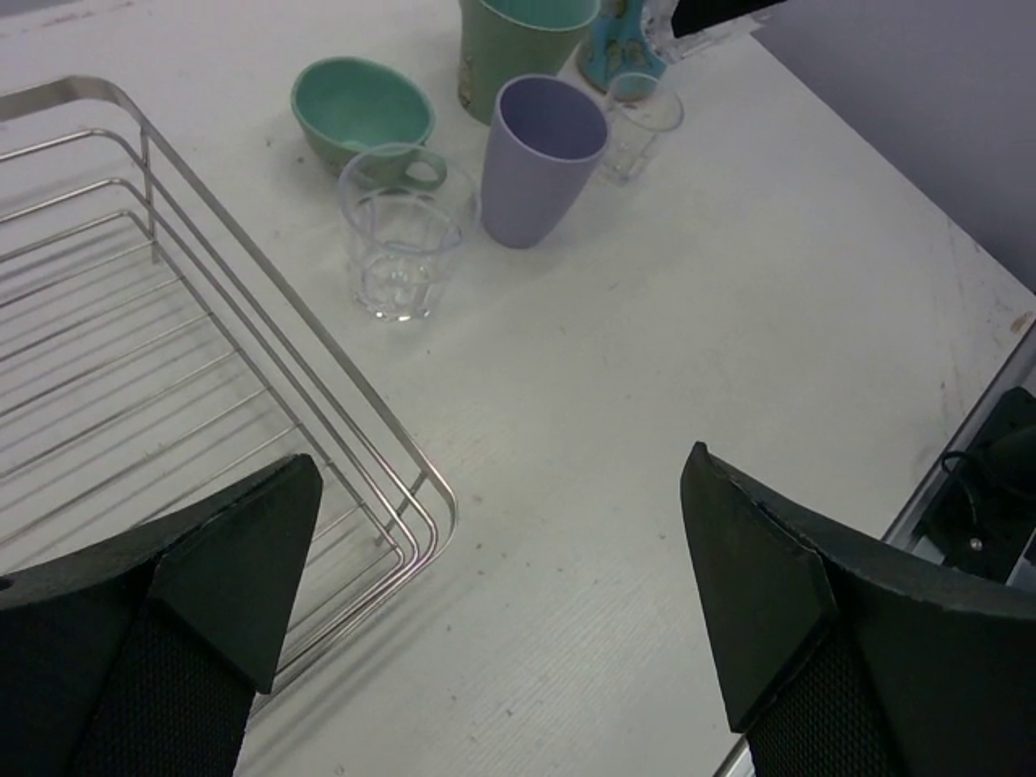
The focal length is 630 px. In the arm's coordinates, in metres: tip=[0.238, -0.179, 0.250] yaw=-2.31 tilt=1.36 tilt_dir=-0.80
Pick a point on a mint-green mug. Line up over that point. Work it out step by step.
Mint-green mug: pixel (512, 39)
Where the gripper would land: (403, 639)
Error right in the picture ~ 0.031 m
Error up in the picture ~ 0.386 m
Picture right, in the arm's axes = (cos(yaw), sin(yaw)) = (cos(-2.31), sin(-2.31)) = (-0.674, -0.739)
Picture up, in the arm's axes = (-sin(yaw), cos(yaw)) = (0.739, -0.674)
Move = error right * picture right + error up * picture up = 0.031 * (-0.674, -0.739) + 0.386 * (0.739, -0.674) = (0.264, -0.283) m
New position = tip + move = (0.238, -0.179) + (0.264, -0.283) = (0.502, -0.462) m
Distance to move = sqrt(0.264**2 + (-0.283)**2) = 0.387 m
Lined up before the move (within 0.02 m)? 0.387 >= 0.02, so no
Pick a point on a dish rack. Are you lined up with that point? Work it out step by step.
Dish rack: pixel (167, 368)
Where the gripper would land: (403, 639)
Error right in the picture ~ -0.156 m
Error up in the picture ~ 0.147 m
Picture right, in the arm's axes = (cos(yaw), sin(yaw)) = (cos(-2.31), sin(-2.31)) = (-0.674, -0.739)
Picture up, in the arm's axes = (-sin(yaw), cos(yaw)) = (0.739, -0.674)
Move = error right * picture right + error up * picture up = -0.156 * (-0.674, -0.739) + 0.147 * (0.739, -0.674) = (0.214, 0.016) m
New position = tip + move = (0.238, -0.179) + (0.214, 0.016) = (0.452, -0.163) m
Distance to move = sqrt(0.214**2 + 0.016**2) = 0.215 m
Lined up (within 0.02 m)? 0.215 >= 0.02, so no
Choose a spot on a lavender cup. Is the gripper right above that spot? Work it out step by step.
Lavender cup: pixel (547, 136)
Where the gripper would land: (403, 639)
Error right in the picture ~ 0.065 m
Error up in the picture ~ 0.328 m
Picture right, in the arm's axes = (cos(yaw), sin(yaw)) = (cos(-2.31), sin(-2.31)) = (-0.674, -0.739)
Picture up, in the arm's axes = (-sin(yaw), cos(yaw)) = (0.739, -0.674)
Move = error right * picture right + error up * picture up = 0.065 * (-0.674, -0.739) + 0.328 * (0.739, -0.674) = (0.199, -0.269) m
New position = tip + move = (0.238, -0.179) + (0.199, -0.269) = (0.437, -0.448) m
Distance to move = sqrt(0.199**2 + (-0.269)**2) = 0.335 m
Lined up (within 0.02 m)? 0.335 >= 0.02, so no
